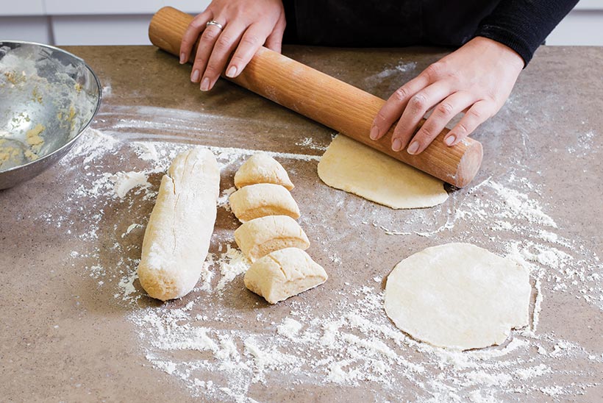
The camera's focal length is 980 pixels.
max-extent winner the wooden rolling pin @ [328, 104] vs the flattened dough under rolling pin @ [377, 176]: wooden rolling pin
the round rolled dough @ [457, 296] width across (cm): 12.6
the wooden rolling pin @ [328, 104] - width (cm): 4.6
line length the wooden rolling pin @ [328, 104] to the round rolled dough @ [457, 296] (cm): 26.2
